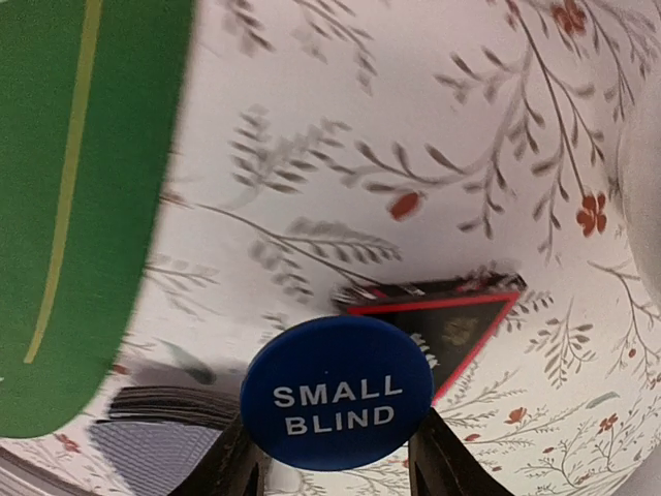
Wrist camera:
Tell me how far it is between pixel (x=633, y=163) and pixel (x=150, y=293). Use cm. Just about 17.2 centimetres.
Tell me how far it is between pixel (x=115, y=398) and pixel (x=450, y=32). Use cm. Just about 17.6 centimetres.
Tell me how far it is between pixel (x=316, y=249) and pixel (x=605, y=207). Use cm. Just about 11.5 centimetres.
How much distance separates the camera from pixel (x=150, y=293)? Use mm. I'd say 113 millimetres.
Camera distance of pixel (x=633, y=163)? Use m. Roughly 0.085 metres.
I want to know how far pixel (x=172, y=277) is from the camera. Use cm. I'd say 11.1 centimetres.
